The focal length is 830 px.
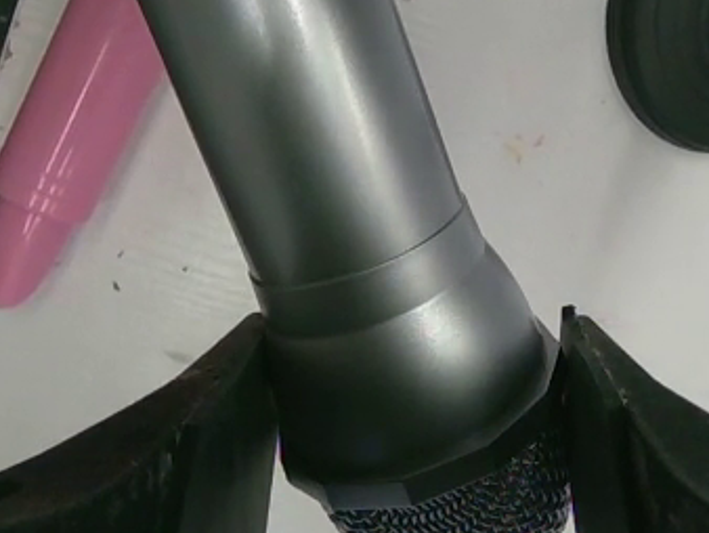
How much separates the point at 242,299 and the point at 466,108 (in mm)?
110

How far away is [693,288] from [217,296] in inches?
8.09

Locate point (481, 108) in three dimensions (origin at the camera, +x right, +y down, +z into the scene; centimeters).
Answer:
(4.9, -6.1, 31.1)

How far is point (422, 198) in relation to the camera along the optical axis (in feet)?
0.38

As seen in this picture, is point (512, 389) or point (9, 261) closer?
point (512, 389)

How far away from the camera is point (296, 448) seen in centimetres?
12.8

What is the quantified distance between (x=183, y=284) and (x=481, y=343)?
8.04 inches

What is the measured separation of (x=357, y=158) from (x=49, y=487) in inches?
2.12

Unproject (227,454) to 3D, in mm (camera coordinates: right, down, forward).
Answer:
(-16, 25, 113)

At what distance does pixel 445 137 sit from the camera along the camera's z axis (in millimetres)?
311

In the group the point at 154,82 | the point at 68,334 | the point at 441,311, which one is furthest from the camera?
the point at 68,334

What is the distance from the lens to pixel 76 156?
0.854 ft

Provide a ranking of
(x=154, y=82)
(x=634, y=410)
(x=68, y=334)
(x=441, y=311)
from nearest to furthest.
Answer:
(x=634, y=410), (x=441, y=311), (x=154, y=82), (x=68, y=334)

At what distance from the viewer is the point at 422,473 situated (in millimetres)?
118

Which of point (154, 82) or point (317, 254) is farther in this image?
point (154, 82)

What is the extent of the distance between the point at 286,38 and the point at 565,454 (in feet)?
0.25

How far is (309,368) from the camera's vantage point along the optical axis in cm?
12.2

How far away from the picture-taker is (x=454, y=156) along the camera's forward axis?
1.031 ft

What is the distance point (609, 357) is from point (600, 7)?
0.761ft

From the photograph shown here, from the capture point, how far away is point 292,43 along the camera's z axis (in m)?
0.10

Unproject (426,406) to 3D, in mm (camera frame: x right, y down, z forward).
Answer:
(10, 20, 117)

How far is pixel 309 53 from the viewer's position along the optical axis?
0.11 m

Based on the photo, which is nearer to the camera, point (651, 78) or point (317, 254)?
point (317, 254)
